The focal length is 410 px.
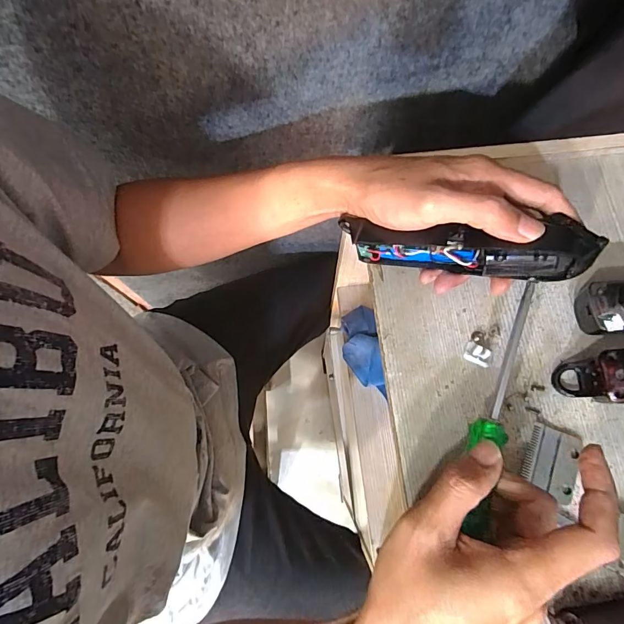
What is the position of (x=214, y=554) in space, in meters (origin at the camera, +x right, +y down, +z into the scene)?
(-0.125, 0.312, 0.523)

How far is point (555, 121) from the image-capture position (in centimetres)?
32.2

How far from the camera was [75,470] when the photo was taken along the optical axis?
0.881ft

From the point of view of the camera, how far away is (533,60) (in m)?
0.410

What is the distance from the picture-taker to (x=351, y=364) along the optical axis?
572mm

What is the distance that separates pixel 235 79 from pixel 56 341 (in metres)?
0.287

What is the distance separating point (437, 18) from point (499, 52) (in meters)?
0.086

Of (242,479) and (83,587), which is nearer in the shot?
(83,587)

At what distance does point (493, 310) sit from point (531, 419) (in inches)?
3.28

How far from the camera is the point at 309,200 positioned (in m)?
0.318

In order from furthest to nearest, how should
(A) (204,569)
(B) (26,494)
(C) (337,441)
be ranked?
1. (C) (337,441)
2. (A) (204,569)
3. (B) (26,494)

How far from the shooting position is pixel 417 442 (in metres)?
0.289

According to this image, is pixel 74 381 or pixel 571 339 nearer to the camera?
pixel 74 381

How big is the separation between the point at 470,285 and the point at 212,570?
1.548 feet

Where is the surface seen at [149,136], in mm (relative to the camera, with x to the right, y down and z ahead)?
(-174, -188, 437)

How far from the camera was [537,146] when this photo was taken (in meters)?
0.342

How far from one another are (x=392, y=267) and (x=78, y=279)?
0.787 feet

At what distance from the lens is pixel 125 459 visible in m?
0.331

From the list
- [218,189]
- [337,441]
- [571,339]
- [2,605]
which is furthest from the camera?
[337,441]

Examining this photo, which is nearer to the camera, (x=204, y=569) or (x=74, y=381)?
(x=74, y=381)

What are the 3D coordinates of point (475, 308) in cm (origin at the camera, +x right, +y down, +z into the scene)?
(12.7, -0.2, 31.5)

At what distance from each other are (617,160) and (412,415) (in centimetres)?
28.4

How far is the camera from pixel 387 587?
0.216m
